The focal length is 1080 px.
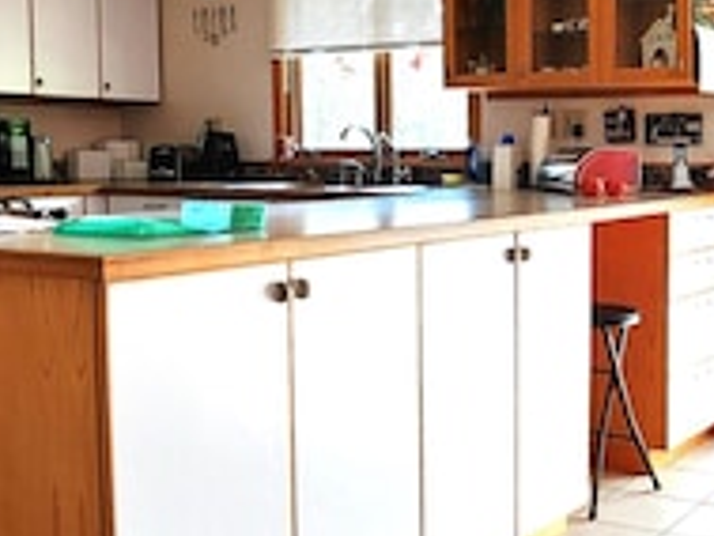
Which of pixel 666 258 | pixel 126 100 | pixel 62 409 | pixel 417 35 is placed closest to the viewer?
pixel 62 409

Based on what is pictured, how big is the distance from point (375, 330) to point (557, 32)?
7.03ft

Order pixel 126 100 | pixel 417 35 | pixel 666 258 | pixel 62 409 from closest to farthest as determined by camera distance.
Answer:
1. pixel 62 409
2. pixel 666 258
3. pixel 417 35
4. pixel 126 100

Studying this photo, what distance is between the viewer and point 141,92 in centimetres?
562

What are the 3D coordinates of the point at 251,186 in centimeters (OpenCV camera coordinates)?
(-40, -35, 475)

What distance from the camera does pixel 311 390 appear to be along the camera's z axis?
7.13 feet

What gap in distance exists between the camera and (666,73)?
3.65 meters

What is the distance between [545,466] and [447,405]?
0.53 m

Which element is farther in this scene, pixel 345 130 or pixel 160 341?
pixel 345 130

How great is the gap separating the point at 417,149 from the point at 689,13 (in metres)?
1.59

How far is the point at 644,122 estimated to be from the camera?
402 cm

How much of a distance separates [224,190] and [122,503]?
10.0 feet

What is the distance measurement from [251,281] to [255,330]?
9 centimetres

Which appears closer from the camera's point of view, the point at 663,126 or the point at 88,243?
the point at 88,243

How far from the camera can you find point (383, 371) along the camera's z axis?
2.34 m

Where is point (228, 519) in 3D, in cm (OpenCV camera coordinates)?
(-21, 44, 203)

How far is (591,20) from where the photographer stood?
384 centimetres

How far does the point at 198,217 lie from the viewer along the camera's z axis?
86.1 inches

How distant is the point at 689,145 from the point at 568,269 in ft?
4.19

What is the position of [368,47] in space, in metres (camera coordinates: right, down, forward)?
(0.08, -0.99, 4.92)

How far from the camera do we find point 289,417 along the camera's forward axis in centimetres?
212

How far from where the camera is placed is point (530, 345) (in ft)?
9.25

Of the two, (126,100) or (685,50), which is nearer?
(685,50)
